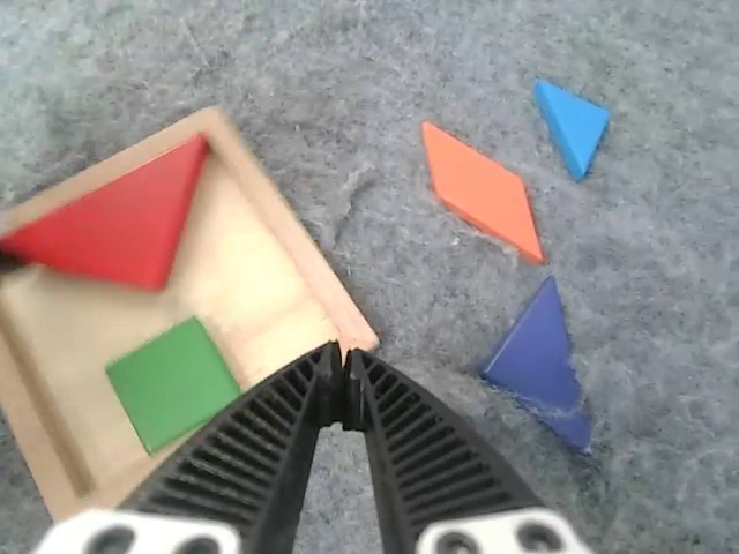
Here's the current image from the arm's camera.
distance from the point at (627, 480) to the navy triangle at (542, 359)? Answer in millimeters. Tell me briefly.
About 50 mm apart.
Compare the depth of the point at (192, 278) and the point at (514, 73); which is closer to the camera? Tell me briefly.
The point at (192, 278) is nearer.
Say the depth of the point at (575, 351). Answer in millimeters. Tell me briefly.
The depth is 197 mm.
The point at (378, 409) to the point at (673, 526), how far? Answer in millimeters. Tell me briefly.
I get 142 mm.
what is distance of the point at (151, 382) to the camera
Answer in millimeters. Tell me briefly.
It's 186 mm away.
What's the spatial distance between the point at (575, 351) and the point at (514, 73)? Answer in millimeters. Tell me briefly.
Straight line: 124 mm.
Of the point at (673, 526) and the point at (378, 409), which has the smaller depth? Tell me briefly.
It looks like the point at (378, 409) is nearer.
